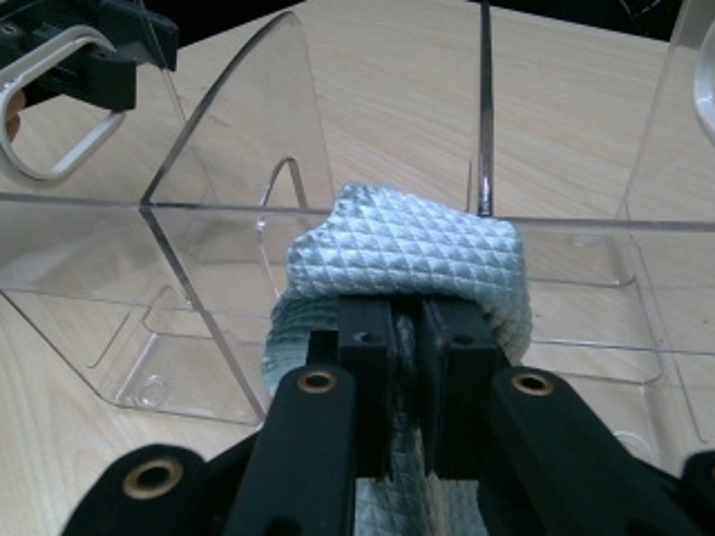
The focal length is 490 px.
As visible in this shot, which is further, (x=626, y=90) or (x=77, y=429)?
(x=626, y=90)

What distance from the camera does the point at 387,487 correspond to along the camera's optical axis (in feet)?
0.28

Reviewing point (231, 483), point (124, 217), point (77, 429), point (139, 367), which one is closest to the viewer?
point (231, 483)

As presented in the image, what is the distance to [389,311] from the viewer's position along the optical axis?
9.0 centimetres

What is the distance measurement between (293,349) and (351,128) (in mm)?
303

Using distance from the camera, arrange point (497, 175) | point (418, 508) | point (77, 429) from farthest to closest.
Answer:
point (497, 175)
point (77, 429)
point (418, 508)

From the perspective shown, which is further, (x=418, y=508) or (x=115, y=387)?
(x=115, y=387)

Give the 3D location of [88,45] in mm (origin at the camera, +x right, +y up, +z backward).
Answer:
(-109, 90, -193)

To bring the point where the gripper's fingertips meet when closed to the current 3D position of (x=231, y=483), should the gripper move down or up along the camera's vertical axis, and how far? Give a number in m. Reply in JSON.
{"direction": "down", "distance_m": 0.020}

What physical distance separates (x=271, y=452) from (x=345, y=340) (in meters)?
0.03

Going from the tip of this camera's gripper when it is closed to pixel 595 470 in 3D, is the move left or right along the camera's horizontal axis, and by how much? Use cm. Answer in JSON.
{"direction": "right", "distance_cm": 1.9}

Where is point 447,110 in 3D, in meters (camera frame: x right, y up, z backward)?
(0.071, 0.124, -0.383)

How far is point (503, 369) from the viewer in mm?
73

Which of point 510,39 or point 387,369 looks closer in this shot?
point 387,369

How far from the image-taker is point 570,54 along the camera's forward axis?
1.423ft

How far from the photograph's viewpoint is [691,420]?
0.19m

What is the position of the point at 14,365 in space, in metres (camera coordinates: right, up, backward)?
(-0.175, -0.050, -0.242)

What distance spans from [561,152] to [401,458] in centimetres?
29.5

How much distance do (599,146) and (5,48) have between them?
33.3 centimetres

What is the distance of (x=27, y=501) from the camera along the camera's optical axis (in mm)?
191

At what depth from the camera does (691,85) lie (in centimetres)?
17.6

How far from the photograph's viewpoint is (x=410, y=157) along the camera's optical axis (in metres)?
0.34

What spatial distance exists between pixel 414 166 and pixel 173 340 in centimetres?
19.2

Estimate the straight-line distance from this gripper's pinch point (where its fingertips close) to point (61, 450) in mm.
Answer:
179

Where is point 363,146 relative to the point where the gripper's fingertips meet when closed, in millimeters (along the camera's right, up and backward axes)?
(-3, 98, -245)

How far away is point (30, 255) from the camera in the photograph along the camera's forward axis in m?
0.14
